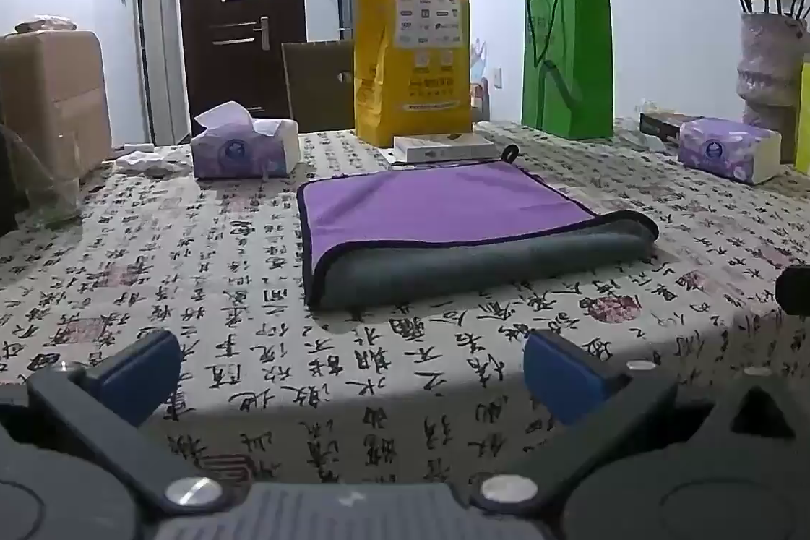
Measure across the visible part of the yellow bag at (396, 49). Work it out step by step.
Real span ≈ 19.2 cm
Endpoints: (354, 51), (469, 48)
Span in pixels = sqrt((469 - 354)^2 + (51 - 48)^2) = 115 px
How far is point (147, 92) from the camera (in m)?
3.96
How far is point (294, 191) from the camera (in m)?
0.66
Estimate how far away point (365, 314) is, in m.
0.36
